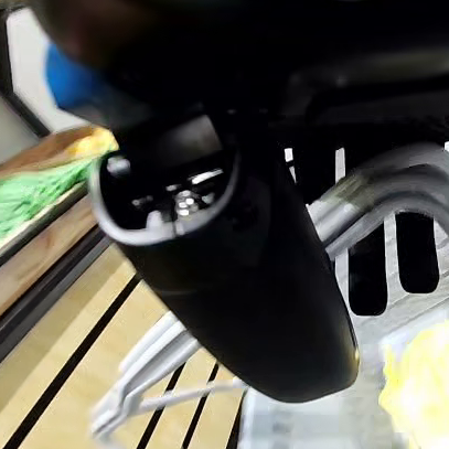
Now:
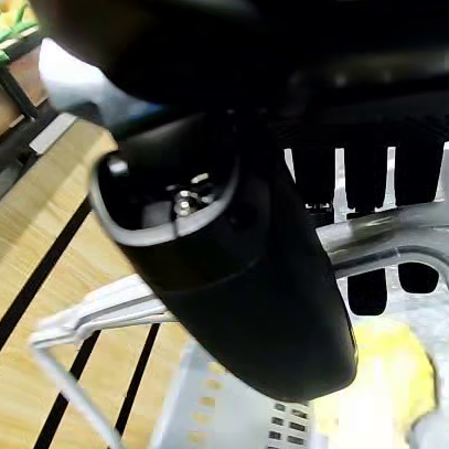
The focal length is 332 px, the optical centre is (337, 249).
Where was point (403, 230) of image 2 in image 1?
moved
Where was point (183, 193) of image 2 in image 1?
on the gripper
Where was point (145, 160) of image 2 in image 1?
on the gripper
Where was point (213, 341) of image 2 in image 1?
on the gripper
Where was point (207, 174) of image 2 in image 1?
on the gripper
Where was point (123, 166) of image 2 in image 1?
on the gripper
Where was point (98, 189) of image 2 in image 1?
on the gripper
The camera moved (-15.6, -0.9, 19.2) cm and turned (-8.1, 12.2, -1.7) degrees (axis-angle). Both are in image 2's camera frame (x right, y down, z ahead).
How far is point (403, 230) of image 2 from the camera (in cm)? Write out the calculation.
Same point in image 1: it moved, so can't triangulate
Estimated depth: about 9.5 cm
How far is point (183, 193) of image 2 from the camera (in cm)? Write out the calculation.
Same point in image 1: it moves with the camera, so can't triangulate
Estimated depth: about 5.6 cm
